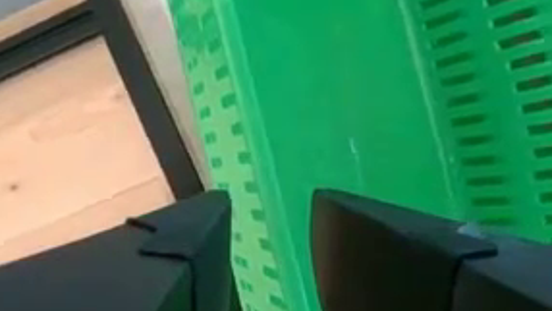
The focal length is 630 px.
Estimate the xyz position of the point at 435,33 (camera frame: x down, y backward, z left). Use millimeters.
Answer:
(-46, -238, -59)

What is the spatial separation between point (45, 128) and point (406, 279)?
1.179ft

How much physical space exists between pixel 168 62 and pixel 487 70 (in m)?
0.111

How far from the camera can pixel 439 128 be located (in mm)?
244

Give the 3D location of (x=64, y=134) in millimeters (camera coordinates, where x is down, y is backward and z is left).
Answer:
(-14, -394, 137)

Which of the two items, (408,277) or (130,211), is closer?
(408,277)

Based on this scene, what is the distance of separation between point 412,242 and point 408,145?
0.169 m

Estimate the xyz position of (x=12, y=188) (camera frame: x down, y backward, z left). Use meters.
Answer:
(0.022, -0.393, 0.172)

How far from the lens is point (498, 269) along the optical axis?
0.210 ft

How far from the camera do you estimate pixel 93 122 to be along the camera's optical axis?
1.294ft

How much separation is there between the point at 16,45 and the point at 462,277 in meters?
0.367

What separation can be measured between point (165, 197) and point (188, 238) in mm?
325

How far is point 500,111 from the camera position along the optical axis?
222 millimetres

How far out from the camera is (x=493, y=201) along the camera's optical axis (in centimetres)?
23.1

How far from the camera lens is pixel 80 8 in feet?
1.228

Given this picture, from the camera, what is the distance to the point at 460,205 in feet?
0.798

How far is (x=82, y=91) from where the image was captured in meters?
0.393

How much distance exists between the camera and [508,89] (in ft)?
0.712
